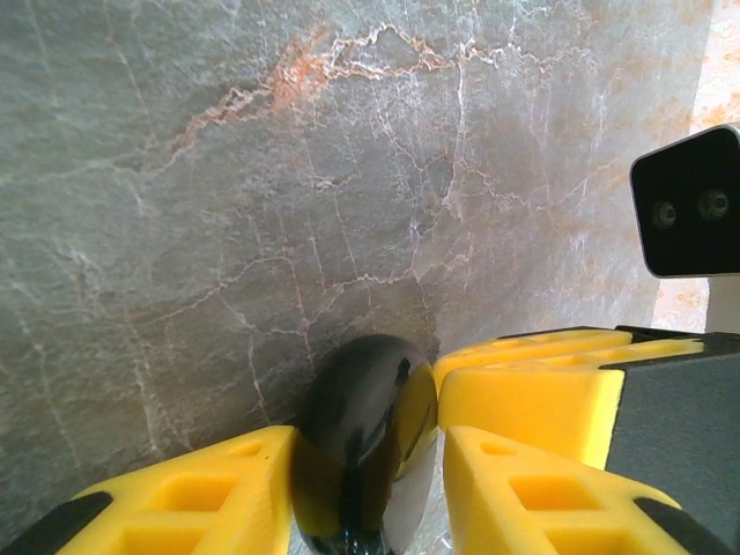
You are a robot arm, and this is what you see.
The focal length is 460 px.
The spot at pixel (228,202) has a depth from the camera of 0.080 m.
The spot at pixel (590,296) has a depth from the camera of 0.285 m.
The real-world distance between the spot at pixel (228,202) and the spot at pixel (260,436) is approximately 0.043 m.
The camera sees the spot at pixel (226,111) at a depth of 0.077 m.
Ranking the spot at pixel (620,194) and the spot at pixel (260,436) by depth, the farther comes out as the spot at pixel (620,194).
The depth of the spot at pixel (256,263) is 0.087 m.
